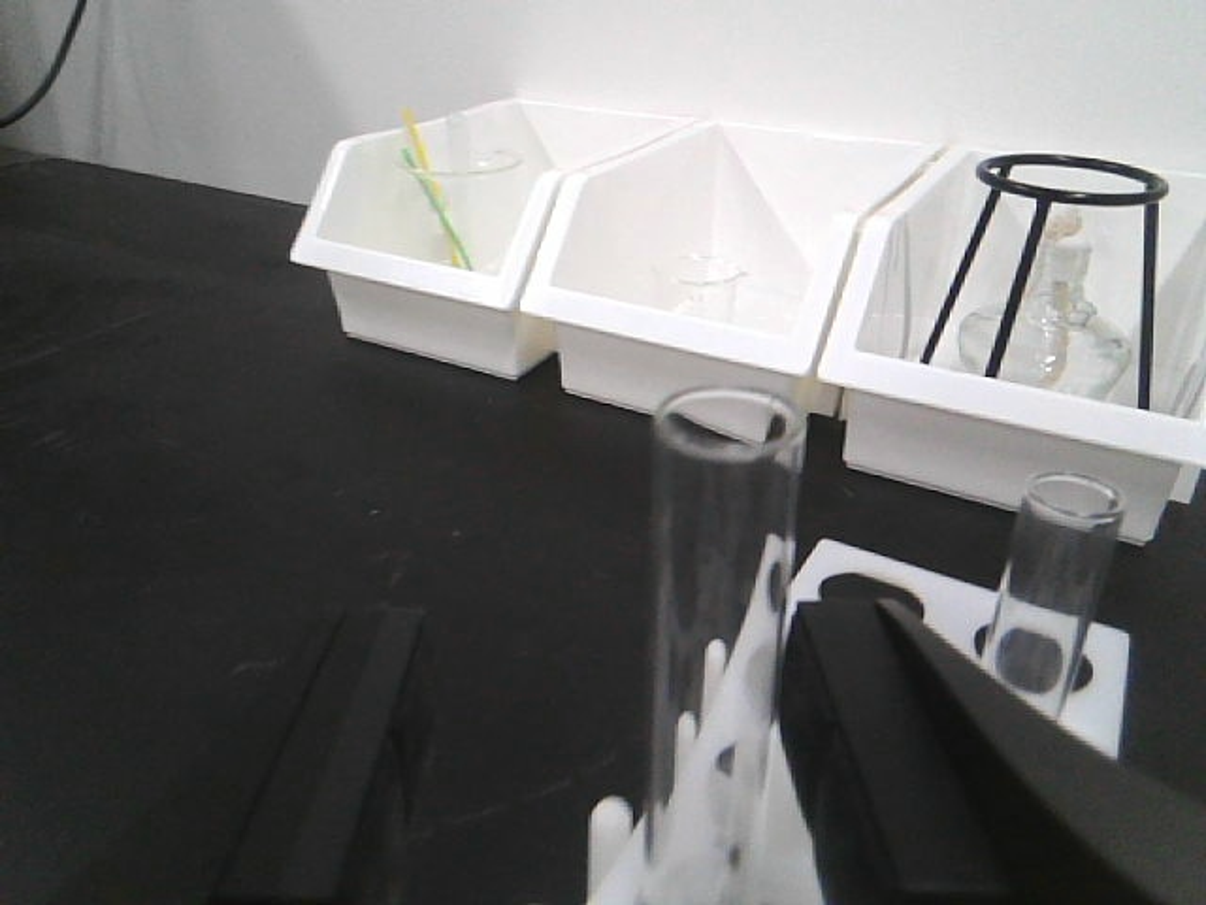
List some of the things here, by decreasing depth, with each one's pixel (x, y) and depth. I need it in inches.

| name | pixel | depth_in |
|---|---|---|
| white plastic bin | [709, 253] | 25.4 |
| clear glass beaker | [502, 215] | 22.5 |
| white plastic bin | [498, 168] | 21.5 |
| clear glass beaker | [703, 285] | 19.5 |
| glass alcohol burner | [1058, 340] | 17.9 |
| white plastic bin | [941, 425] | 16.2 |
| clear glass beaker | [1065, 525] | 6.0 |
| white test tube rack | [782, 868] | 5.9 |
| clear glass beaker | [728, 462] | 3.8 |

